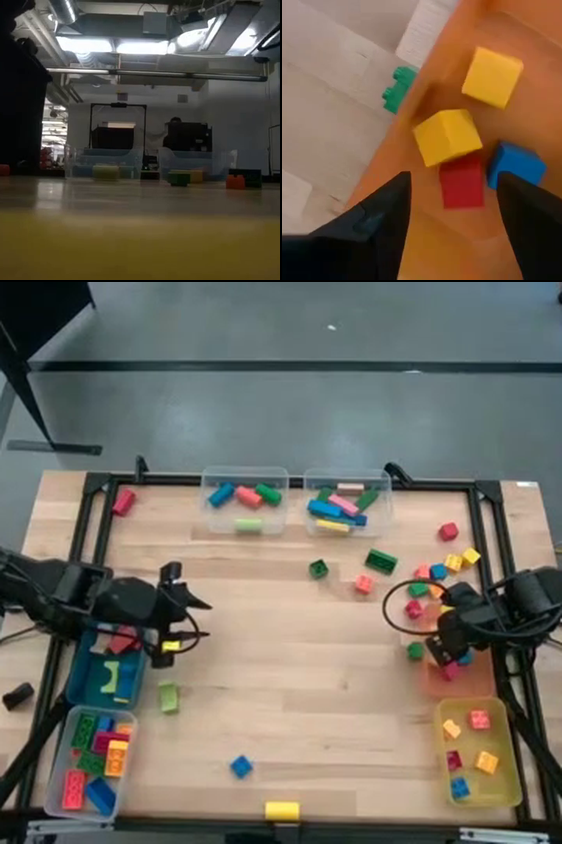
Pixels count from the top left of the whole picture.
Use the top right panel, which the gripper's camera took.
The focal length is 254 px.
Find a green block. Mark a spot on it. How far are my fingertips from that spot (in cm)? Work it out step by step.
Where the fingertips would meet: at (459, 183), depth ≈ 10.9 cm
Green block: at (394, 88), depth ≈ 16.8 cm
Ahead = object depth - fingertip depth = 16.8 - 10.9 = 5.9 cm
Right of the fingertips ≈ -3.7 cm
Down from the fingertips ≈ -5.2 cm
Total distance = √(ahead² + right² + down²) = √(5.9² + (-3.7)² + (-5.2)²) = 8.7 cm
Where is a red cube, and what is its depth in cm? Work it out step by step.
Position in the image: (460, 184)
Edge pixels: (441, 182), (484, 179)
Size in the image = √((484 - 441)² + (182 - 179)²) = 43 px
Physical size ≈ 3.0 cm
Distance from the camera = focal length · physical size / size in the image = 254 · 3.0 / 43 = 17.7 cm
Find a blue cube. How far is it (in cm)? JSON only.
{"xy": [515, 165], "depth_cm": 17.1}
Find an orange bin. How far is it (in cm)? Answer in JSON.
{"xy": [559, 101], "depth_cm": 18.5}
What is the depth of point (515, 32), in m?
0.18
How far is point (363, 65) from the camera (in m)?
0.20
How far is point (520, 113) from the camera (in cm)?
19.1
